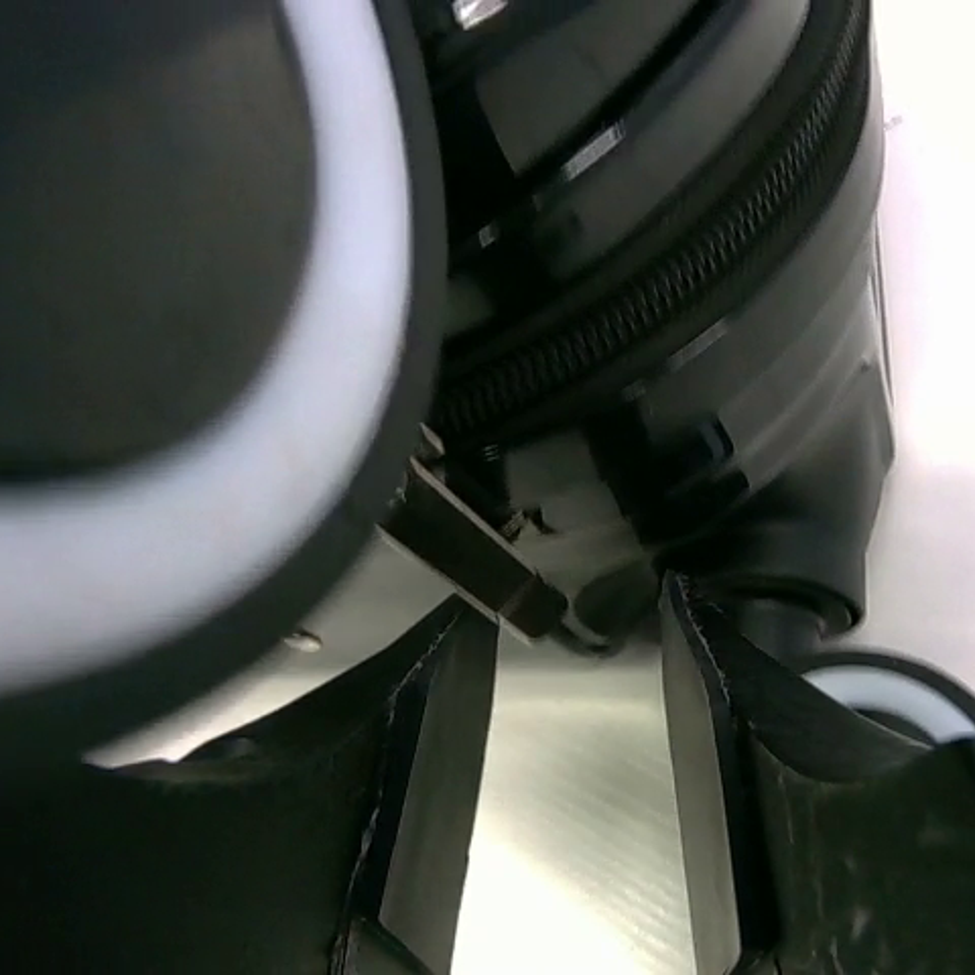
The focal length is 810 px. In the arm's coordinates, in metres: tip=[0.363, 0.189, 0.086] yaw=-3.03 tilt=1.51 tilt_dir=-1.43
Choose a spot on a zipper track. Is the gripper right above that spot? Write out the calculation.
Zipper track: pixel (789, 183)
Spot straight below the gripper: (577, 597)
Offset right in the image: about 0.057 m
Offset up in the image: about 0.020 m
Image right, in the arm's axes = (cos(yaw), sin(yaw)) = (cos(-3.03), sin(-3.03)) = (-0.994, -0.111)
Image up, in the arm's axes = (-sin(yaw), cos(yaw)) = (0.111, -0.994)
Move = offset right * image right + offset up * image up = 0.057 * (-0.994, -0.111) + 0.020 * (0.111, -0.994) = (-0.054, -0.026) m
Goal = tip + move = (0.363, 0.189) + (-0.054, -0.026) = (0.309, 0.163) m
Distance to move = sqrt((-0.054)^2 + (-0.026)^2) = 0.060 m
Lined up (within 0.02 m)? 0.060 >= 0.02, so no
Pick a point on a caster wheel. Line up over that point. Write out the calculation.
Caster wheel: pixel (906, 695)
Spot straight below the gripper: (577, 597)
Offset right in the image: about 0.052 m
Offset up in the image: about -0.021 m
Image right, in the arm's axes = (cos(yaw), sin(yaw)) = (cos(-3.03), sin(-3.03)) = (-0.994, -0.111)
Image up, in the arm's axes = (-sin(yaw), cos(yaw)) = (0.111, -0.994)
Move = offset right * image right + offset up * image up = 0.052 * (-0.994, -0.111) + (-0.021) * (0.111, -0.994) = (-0.054, 0.015) m
Goal = tip + move = (0.363, 0.189) + (-0.054, 0.015) = (0.309, 0.204) m
Distance to move = sqrt((-0.054)^2 + 0.015^2) = 0.056 m
Lined up before the move (within 0.02 m)? 0.056 >= 0.02, so no
